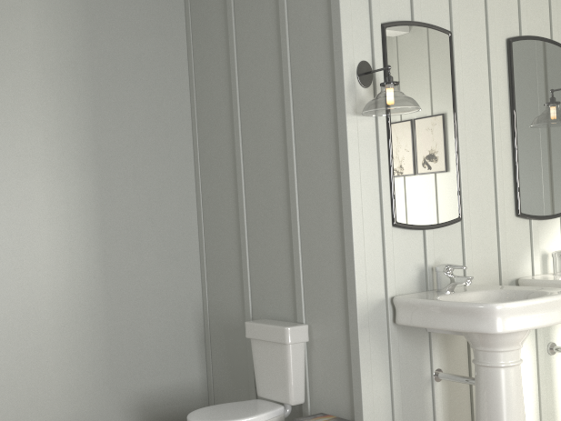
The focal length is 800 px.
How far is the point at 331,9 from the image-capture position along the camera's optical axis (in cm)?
326

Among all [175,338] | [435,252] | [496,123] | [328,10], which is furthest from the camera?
[175,338]

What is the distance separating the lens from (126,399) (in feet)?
12.7

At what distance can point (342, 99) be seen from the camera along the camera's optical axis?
323 cm

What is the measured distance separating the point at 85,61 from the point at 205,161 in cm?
76

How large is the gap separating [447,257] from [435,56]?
87cm

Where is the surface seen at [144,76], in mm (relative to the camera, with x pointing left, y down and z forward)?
(681, -668, 4001)

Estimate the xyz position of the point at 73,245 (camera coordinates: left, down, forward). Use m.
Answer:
(0.98, 0.16, 3.73)

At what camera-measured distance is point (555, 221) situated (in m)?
4.03

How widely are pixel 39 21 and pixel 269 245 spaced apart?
148 centimetres

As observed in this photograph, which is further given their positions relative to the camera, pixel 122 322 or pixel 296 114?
pixel 122 322

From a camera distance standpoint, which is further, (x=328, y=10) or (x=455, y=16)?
(x=455, y=16)

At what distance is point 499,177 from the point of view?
3.77 metres

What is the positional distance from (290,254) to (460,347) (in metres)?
0.86

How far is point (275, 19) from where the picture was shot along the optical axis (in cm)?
357

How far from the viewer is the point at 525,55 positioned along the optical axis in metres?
3.91

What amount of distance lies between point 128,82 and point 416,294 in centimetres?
174

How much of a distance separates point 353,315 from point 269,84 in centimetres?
111

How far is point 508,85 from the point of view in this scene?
3.85 metres

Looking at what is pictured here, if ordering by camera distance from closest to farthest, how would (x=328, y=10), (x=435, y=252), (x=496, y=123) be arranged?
(x=328, y=10) → (x=435, y=252) → (x=496, y=123)

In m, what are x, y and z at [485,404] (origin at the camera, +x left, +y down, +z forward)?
(-0.80, 0.76, 3.17)

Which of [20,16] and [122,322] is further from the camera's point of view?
[122,322]

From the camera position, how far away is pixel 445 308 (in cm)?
306
